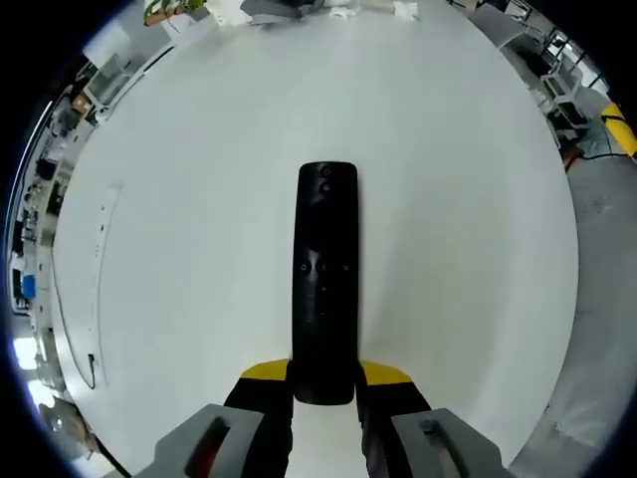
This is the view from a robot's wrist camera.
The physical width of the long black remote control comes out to 3.4 cm.
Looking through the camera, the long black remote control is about 10.1 cm away.
